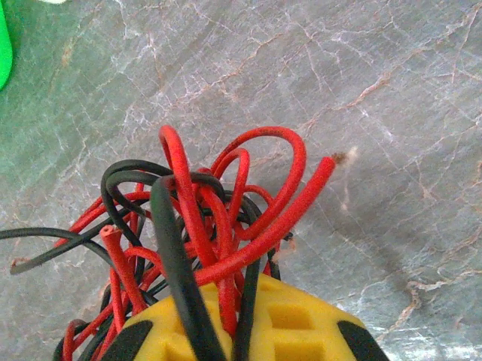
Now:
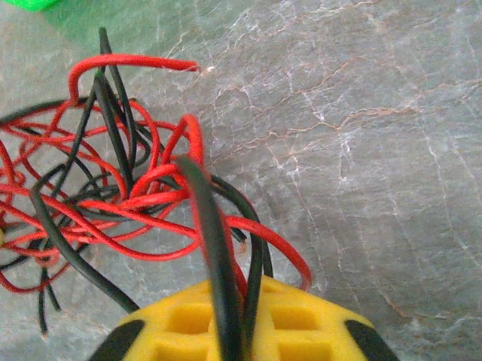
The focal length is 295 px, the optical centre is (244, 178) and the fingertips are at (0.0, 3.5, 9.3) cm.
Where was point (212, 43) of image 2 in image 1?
[113, 142]
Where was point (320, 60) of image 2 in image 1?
[202, 133]
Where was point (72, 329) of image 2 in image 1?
out of view
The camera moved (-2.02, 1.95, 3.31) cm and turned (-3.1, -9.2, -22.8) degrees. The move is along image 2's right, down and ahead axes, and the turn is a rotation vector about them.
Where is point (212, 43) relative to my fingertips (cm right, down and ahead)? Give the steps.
In image 1: (113, 142)
Lens distortion: small
Without the rotation = (113, 142) rotated by (3.1, 9.2, 22.8) degrees = (190, 91)
Disparity in y = 91 - 43 = 48 px
Pixels from centre = 91 - 178 = -87 px
Depth = (focal length · move down - pixels from centre · move ahead) / disparity = (295 · 1.95 - (-87) · 3.31) / 48 = (575.25 - (-287.97)) / 48 = 863.22 / 48 = 18.0 cm
Right of the camera = (x - centre x) · depth / focal length = (212 - 244) · 18.0 / 295 = -2.0 cm
Down from the camera = (y - centre y) · depth / focal length = (43 - 178) · 18.0 / 295 = -8.2 cm
From the fingertips = (right, down, depth) - fingertips = (-2.0, -8.2, 18.0) - (0.0, 3.5, 9.3) = (-2.0, -11.7, 8.7) cm
Between the fingers? no
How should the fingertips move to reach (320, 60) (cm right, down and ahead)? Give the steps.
In image 1: (202, 133)
Lens distortion: small
Without the rotation = (202, 133) rotated by (3.1, 9.2, 22.8) degrees = (272, 114)
Disparity in y = 114 - 60 = 54 px
Pixels from centre = 114 - 178 = -64 px
Depth = (focal length · move down - pixels from centre · move ahead) / disparity = (295 · 1.95 - (-64) · 3.31) / 54 = (575.25 - (-211.84)) / 54 = 787.09 / 54 = 14.6 cm
Right of the camera = (x - centre x) · depth / focal length = (320 - 244) · 14.6 / 295 = 3.8 cm
Down from the camera = (y - centre y) · depth / focal length = (60 - 178) · 14.6 / 295 = -5.8 cm
From the fingertips = (right, down, depth) - fingertips = (3.8, -5.8, 14.6) - (0.0, 3.5, 9.3) = (3.8, -9.3, 5.3) cm
Between the fingers? no
